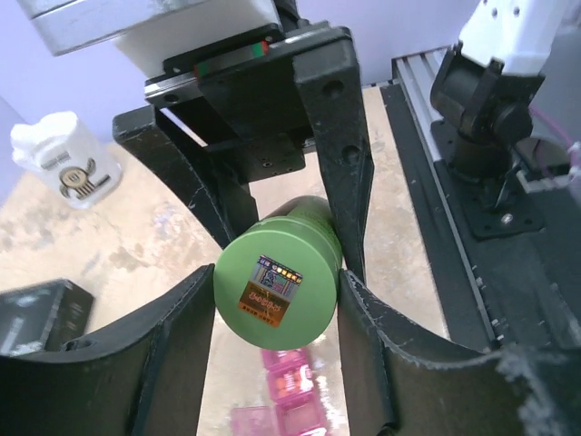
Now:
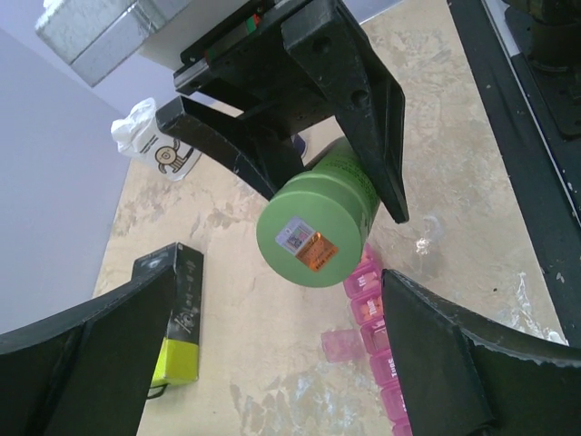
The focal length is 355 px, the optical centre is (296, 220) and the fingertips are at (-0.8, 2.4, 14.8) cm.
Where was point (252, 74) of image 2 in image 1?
[241, 103]
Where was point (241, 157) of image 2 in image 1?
[203, 191]
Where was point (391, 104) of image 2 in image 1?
[365, 170]
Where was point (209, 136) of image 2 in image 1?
[172, 159]
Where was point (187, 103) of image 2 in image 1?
[158, 115]
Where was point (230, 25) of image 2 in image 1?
[231, 46]
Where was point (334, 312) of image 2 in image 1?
[244, 385]
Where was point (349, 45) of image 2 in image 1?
[357, 97]
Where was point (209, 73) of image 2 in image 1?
[193, 89]
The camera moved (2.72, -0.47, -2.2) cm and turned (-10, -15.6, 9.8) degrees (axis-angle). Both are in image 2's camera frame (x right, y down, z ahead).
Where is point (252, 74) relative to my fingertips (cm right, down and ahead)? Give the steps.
Same point in image 1: (241, 103)
Lens distortion: small
Without the rotation = (241, 103) rotated by (10, 15.6, -9.8) degrees = (312, 35)
Parallax in x = 312 − 252 = 60 px
Pixels from centre = 312 − 296 = 16 px
Depth = (focal length × move right − pixels from centre × move ahead) ÷ parallax = (355 × 2.72 − 16 × (-2.2)) ÷ 60 = (965.6 − (-35.2)) ÷ 60 = 1000.8 ÷ 60 = 16.7 cm
Right of the camera = (x − centre x) × depth ÷ focal length = (252 − 296) × 16.7 ÷ 355 = -2.1 cm
Down from the camera = (y − centre y) × depth ÷ focal length = (74 − 220) × 16.7 ÷ 355 = -6.9 cm
From the fingertips = (right, down, depth) − fingertips = (-2.1, -6.9, 16.7) − (-0.8, 2.4, 14.8) = (-1.3, -9.3, 1.9) cm
Between the fingers? no
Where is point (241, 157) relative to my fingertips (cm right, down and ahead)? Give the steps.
Same point in image 1: (203, 191)
Lens distortion: small
Without the rotation = (203, 191) rotated by (10, 15.6, -9.8) degrees = (292, 137)
Parallax in x = 292 − 241 = 51 px
Pixels from centre = 292 − 296 = -4 px
Depth = (focal length × move right − pixels from centre × move ahead) ÷ parallax = (355 × 2.72 − (-4) × (-2.2)) ÷ 51 = (965.6 − 8.8) ÷ 51 = 956.8 ÷ 51 = 18.8 cm
Right of the camera = (x − centre x) × depth ÷ focal length = (241 − 296) × 18.8 ÷ 355 = -2.9 cm
Down from the camera = (y − centre y) × depth ÷ focal length = (157 − 220) × 18.8 ÷ 355 = -3.3 cm
From the fingertips = (right, down, depth) − fingertips = (-2.9, -3.3, 18.8) − (-0.8, 2.4, 14.8) = (-2.1, -5.7, 4.0) cm
Between the fingers? no
